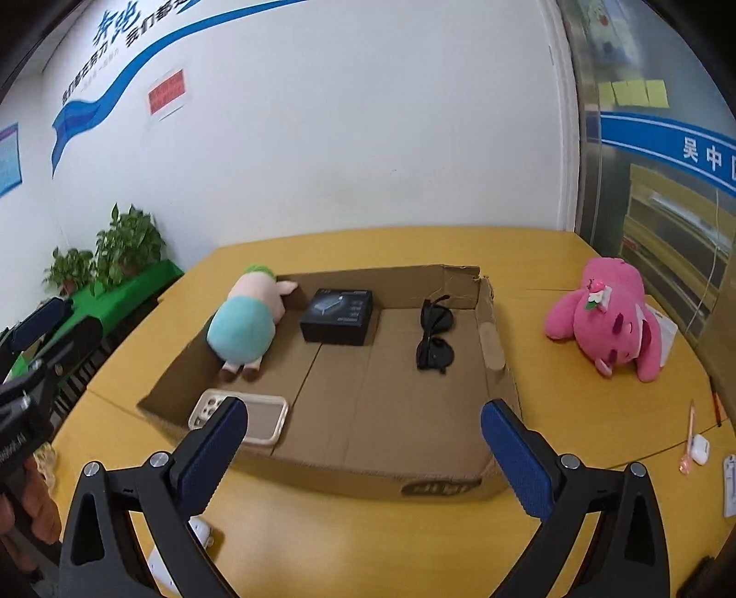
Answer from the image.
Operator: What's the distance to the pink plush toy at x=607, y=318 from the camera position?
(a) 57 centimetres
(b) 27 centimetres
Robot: (b)
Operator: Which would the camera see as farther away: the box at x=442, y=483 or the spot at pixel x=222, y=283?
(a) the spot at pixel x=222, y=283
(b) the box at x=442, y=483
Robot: (a)
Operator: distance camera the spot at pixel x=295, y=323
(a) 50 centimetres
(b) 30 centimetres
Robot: (a)
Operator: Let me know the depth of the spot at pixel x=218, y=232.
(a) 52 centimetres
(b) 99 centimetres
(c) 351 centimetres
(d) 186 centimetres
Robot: (b)
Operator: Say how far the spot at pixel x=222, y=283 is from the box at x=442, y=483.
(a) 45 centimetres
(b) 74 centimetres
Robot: (b)
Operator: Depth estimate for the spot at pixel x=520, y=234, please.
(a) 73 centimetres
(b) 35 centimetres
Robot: (a)
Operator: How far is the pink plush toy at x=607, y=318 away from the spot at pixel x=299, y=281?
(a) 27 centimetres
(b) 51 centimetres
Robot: (b)
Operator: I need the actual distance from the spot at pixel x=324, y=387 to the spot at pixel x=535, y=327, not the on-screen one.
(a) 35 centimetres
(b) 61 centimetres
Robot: (a)
